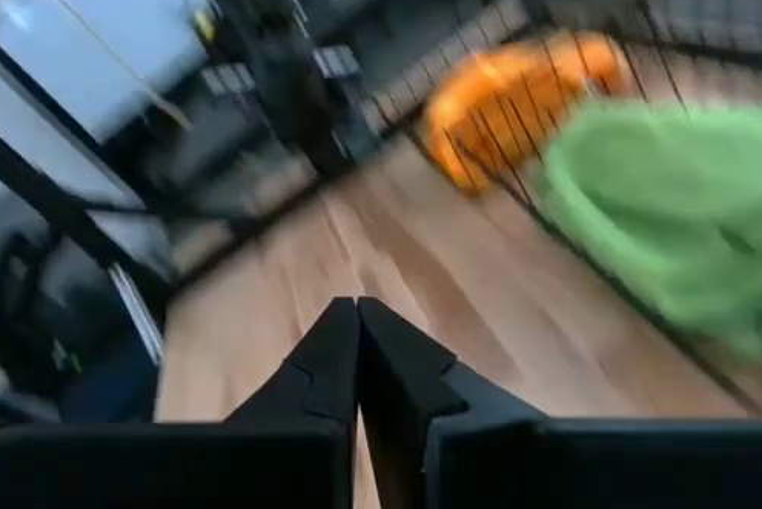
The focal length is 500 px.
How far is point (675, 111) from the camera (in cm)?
29.6
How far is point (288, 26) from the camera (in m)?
0.560
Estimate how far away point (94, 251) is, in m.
0.778
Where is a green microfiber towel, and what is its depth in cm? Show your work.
Position in the image: (667, 186)
Opposite edges: (666, 317), (673, 107)
Size in pixels = sqrt((673 - 666)^2 + (317 - 107)^2) = 210 px
Actual size: about 12.6 cm
Distance from the camera = focal length * actual size / size in pixels = 500 * 12.6 / 210 = 30.0 cm
